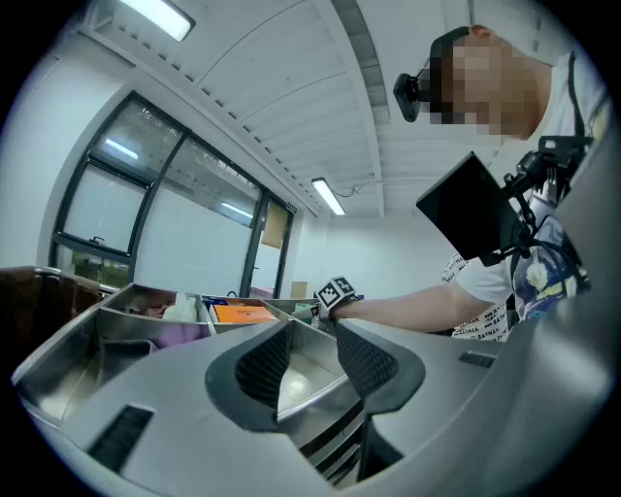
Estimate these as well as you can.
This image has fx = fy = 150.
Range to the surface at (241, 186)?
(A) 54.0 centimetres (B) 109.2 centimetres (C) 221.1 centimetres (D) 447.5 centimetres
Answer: (C)
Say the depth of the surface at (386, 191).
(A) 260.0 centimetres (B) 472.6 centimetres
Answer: (A)
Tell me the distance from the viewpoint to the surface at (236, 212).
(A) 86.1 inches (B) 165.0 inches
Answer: (A)
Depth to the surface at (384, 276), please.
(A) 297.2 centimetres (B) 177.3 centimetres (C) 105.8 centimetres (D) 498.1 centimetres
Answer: (A)
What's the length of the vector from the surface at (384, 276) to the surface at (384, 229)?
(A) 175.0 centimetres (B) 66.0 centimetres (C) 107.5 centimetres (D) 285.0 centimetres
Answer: (C)
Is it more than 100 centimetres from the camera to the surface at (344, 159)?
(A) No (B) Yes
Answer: (B)
